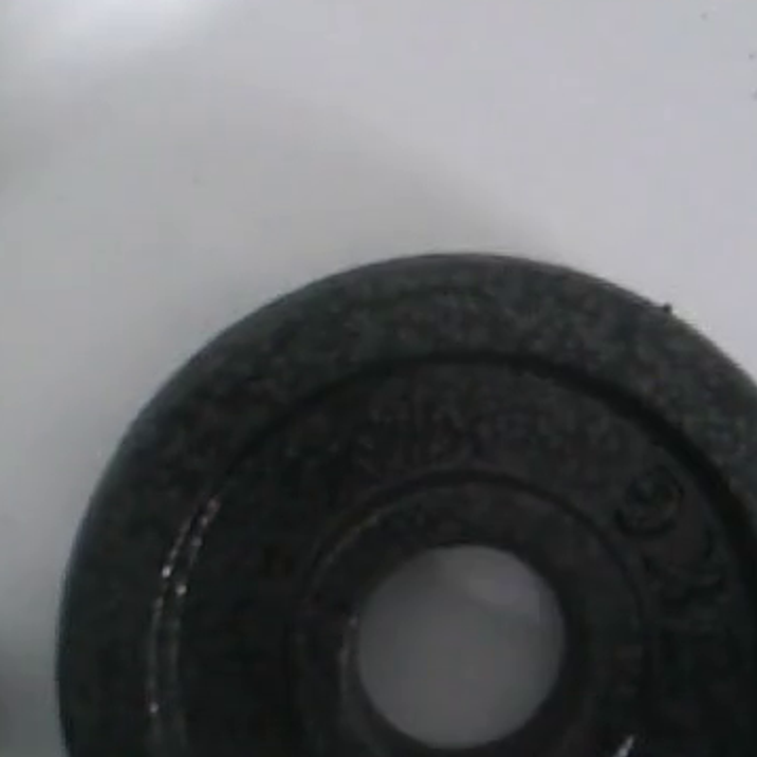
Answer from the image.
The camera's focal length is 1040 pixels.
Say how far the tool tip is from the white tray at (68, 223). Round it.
The white tray at (68, 223) lies roughly 7 cm from the fingertips.
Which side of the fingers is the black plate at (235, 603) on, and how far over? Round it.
The horizontal offset in the image from the tool tip to the black plate at (235, 603) is 2 cm left.
